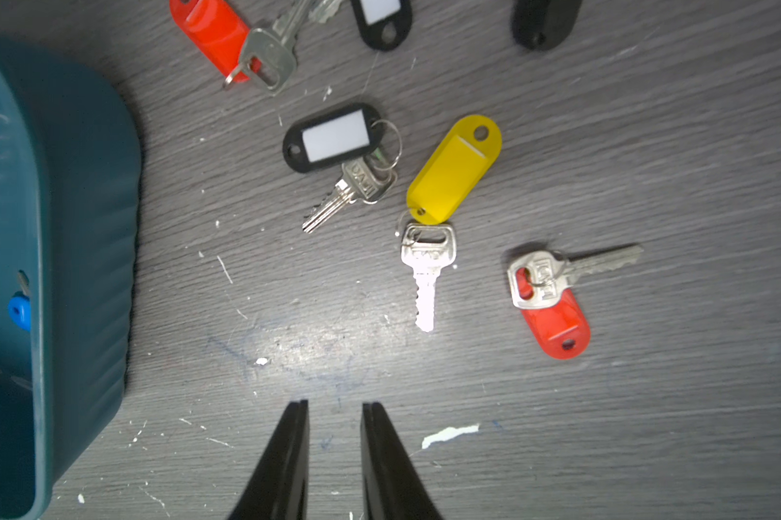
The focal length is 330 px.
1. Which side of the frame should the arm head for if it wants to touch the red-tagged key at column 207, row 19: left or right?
left
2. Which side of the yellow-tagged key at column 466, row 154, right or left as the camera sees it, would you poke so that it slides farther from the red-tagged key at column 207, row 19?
left
